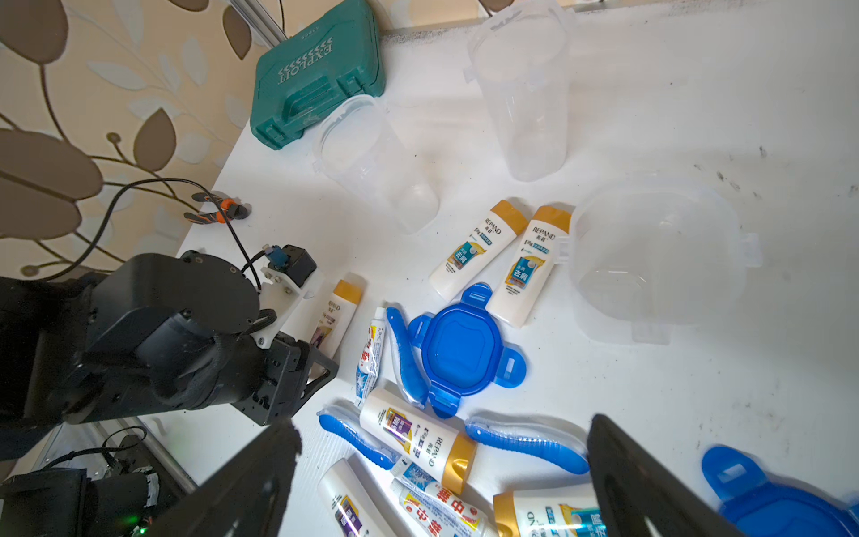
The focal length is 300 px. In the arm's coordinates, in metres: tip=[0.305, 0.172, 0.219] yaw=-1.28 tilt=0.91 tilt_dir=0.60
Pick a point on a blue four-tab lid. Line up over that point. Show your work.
Blue four-tab lid: at (466, 356)
Going straight down, the gripper lands at: (521, 410)
Error right in the image ≈ -0.049 m
Error up in the image ≈ 0.045 m
Image right, in the arm's axes = (cos(yaw), sin(yaw)) = (cos(-1.28), sin(-1.28)) = (0.287, -0.958)
Image up, in the arm's axes = (-sin(yaw), cos(yaw)) = (0.958, 0.287)
Move = error right * image right + error up * image up = -0.049 * (0.287, -0.958) + 0.045 * (0.958, 0.287) = (0.029, 0.060) m
Target = tip + move = (0.305, 0.172) + (0.029, 0.060) = (0.334, 0.232) m
Length of the move = sqrt(0.029^2 + 0.060^2) = 0.067 m
Lined up to begin with (within 0.02 m)? 0.067 >= 0.02, so no
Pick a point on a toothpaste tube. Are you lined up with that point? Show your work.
Toothpaste tube: at (371, 356)
Going straight down, the gripper lands at: (521, 410)
Error right in the image ≈ -0.160 m
Error up in the image ≈ 0.048 m
Image right, in the arm's axes = (cos(yaw), sin(yaw)) = (cos(-1.28), sin(-1.28)) = (0.287, -0.958)
Image up, in the arm's axes = (-sin(yaw), cos(yaw)) = (0.958, 0.287)
Move = error right * image right + error up * image up = -0.160 * (0.287, -0.958) + 0.048 * (0.958, 0.287) = (0.000, 0.167) m
Target = tip + move = (0.305, 0.172) + (0.000, 0.167) = (0.305, 0.339) m
Length of the move = sqrt(0.000^2 + 0.167^2) = 0.167 m
Lined up (within 0.02 m)? 0.167 >= 0.02, so no
